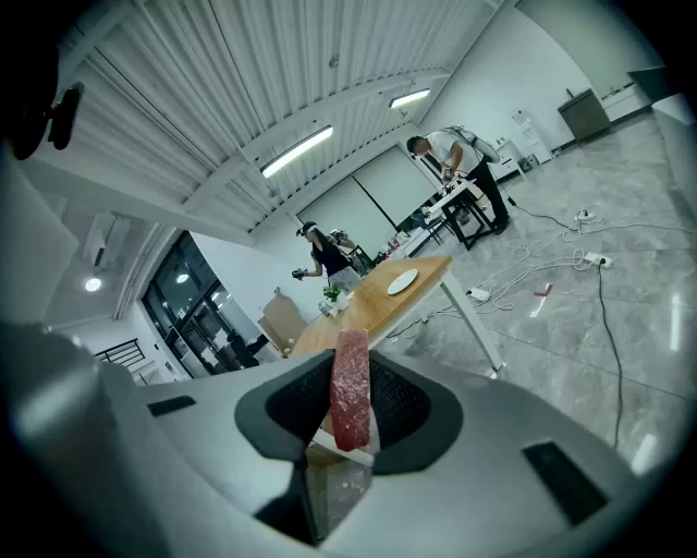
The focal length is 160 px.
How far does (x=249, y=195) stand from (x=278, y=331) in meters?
3.013

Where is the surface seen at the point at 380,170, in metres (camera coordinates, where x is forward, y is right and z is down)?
(3.988, 0.808, -2.799)

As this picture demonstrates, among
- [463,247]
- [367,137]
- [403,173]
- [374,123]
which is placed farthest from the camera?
[403,173]

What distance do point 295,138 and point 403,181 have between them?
302.7 cm

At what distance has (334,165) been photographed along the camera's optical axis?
146.96 inches

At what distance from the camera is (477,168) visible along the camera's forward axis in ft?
5.088

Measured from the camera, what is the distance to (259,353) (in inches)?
130.19

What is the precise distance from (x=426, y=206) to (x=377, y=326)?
4612 mm

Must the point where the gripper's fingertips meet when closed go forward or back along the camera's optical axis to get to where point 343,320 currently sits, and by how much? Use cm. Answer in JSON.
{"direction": "forward", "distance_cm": 77.4}

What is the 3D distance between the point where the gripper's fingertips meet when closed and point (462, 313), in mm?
728

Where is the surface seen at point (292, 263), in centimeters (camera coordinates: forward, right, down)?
(374.6, -137.2, -25.8)

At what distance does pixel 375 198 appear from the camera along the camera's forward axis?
403.7 centimetres

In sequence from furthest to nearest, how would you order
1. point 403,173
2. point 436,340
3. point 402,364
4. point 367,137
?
point 403,173
point 367,137
point 436,340
point 402,364

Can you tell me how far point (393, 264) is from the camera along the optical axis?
1.120 m

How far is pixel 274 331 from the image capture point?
364.6cm

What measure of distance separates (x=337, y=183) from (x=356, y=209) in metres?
0.859

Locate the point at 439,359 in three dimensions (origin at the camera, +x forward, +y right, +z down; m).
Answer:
(1.099, 0.685, 0.657)

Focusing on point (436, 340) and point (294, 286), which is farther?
point (294, 286)

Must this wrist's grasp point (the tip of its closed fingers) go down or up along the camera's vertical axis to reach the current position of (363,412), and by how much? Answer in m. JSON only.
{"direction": "down", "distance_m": 0.022}

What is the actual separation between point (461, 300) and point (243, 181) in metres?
3.107

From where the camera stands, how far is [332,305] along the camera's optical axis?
1.098m

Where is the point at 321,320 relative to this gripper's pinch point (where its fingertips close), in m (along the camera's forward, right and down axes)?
(1.166, -0.223, 0.320)

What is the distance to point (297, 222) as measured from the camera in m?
3.734

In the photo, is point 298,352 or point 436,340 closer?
point 298,352

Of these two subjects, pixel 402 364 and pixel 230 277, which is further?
pixel 230 277

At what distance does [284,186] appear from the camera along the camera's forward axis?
3.161m

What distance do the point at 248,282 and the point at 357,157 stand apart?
4.218 m
